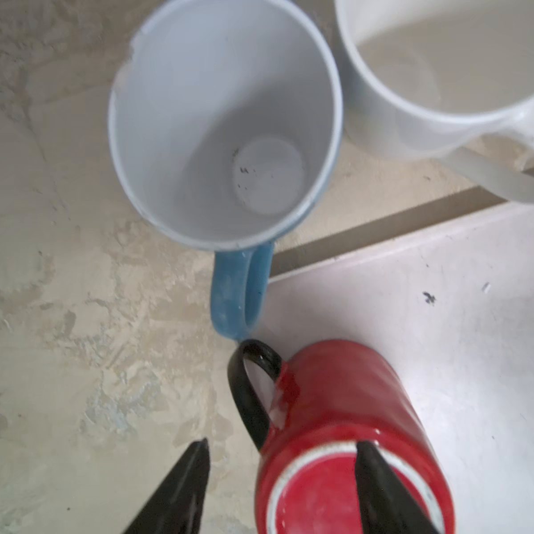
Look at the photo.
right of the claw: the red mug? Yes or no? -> Yes
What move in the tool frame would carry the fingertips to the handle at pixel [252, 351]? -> Left: 0.8 inches / down: 1.9 inches / forward: 3.4 inches
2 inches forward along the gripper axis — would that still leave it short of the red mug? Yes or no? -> No
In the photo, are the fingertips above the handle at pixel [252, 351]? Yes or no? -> No
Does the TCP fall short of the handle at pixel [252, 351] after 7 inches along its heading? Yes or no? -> No
